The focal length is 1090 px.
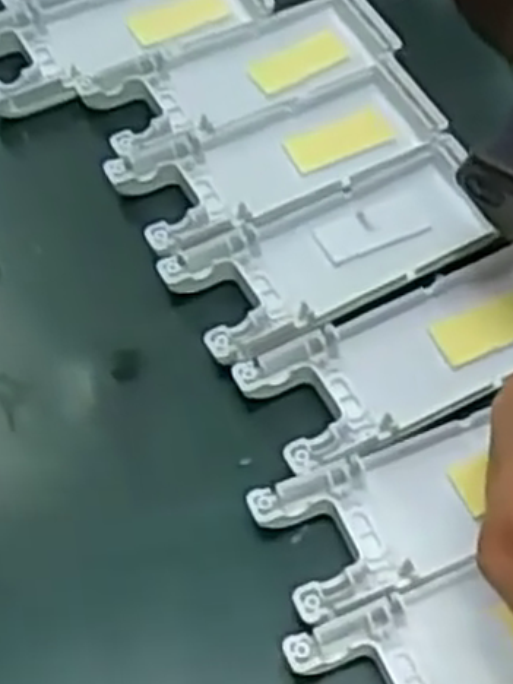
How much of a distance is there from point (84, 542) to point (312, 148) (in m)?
0.152

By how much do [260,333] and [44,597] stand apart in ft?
0.313

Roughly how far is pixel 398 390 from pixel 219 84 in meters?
0.132

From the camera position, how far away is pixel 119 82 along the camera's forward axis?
373mm

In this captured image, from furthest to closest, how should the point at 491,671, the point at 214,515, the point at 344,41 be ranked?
the point at 344,41
the point at 214,515
the point at 491,671

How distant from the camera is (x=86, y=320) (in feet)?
1.092

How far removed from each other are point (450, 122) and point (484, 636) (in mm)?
169

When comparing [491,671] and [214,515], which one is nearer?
[491,671]

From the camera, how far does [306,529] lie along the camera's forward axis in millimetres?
292

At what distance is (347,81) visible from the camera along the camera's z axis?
37.8cm

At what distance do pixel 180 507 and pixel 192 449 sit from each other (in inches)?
0.74

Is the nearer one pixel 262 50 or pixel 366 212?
pixel 366 212

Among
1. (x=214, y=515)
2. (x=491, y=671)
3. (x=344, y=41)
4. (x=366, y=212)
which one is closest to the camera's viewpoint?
(x=491, y=671)

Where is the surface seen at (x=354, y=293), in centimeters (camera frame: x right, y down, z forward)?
(3.0, -1.5, 33.0)

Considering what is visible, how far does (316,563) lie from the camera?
11.33 inches

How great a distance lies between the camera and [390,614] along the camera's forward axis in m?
0.276

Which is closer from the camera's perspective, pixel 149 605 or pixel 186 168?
pixel 149 605

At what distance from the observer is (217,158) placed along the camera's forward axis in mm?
361

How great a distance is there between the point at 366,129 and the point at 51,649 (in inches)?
7.78

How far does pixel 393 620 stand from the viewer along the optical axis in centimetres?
27.6

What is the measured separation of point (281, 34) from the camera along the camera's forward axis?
0.392m

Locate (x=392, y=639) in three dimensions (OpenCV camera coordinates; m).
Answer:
(0.035, 0.076, 0.274)

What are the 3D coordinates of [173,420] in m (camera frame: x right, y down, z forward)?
(-0.024, 0.023, 0.314)
